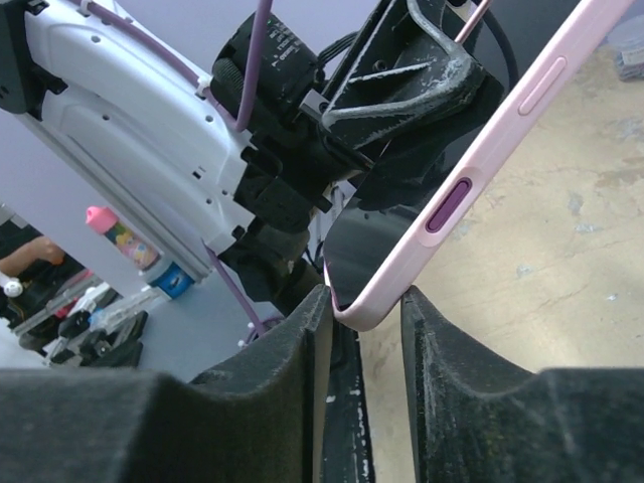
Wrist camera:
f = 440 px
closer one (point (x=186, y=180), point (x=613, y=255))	Point (x=613, y=255).
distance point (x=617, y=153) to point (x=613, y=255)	14.4 centimeters.
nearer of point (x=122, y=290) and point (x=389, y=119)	Point (x=389, y=119).
